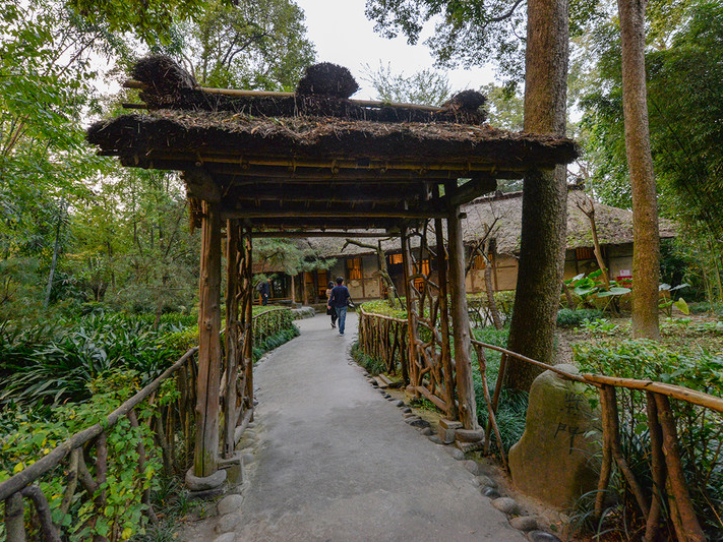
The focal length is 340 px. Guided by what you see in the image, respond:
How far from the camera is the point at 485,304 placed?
11669mm

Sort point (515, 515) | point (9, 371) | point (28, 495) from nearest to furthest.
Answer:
1. point (28, 495)
2. point (515, 515)
3. point (9, 371)

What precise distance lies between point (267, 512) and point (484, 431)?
215cm

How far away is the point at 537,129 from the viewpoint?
152 inches

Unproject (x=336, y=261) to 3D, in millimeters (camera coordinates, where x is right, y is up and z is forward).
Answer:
(-1389, 504, 18634)

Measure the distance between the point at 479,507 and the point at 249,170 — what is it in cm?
304

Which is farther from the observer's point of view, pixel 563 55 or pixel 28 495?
pixel 563 55

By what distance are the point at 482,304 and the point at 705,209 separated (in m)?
5.91

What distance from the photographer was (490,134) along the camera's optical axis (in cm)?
269

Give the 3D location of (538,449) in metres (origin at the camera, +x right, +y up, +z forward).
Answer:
(1.29, -1.30, 2.46)

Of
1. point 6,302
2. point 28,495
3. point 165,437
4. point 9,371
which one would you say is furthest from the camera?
point 6,302

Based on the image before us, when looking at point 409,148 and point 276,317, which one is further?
point 276,317

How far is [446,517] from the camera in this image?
2299 millimetres

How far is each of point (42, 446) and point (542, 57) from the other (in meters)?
5.31

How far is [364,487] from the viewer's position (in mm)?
2682

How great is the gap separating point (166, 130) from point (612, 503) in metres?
3.56

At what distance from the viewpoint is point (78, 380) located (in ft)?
10.8

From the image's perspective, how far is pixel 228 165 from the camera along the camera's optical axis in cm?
271

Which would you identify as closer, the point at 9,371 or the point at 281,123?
the point at 281,123

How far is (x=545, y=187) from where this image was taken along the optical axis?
12.1 feet

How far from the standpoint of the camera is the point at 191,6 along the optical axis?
4.01 m

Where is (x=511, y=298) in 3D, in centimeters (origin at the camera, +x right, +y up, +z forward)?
(510, -93, 1145)

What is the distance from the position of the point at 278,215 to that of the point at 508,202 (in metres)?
14.5
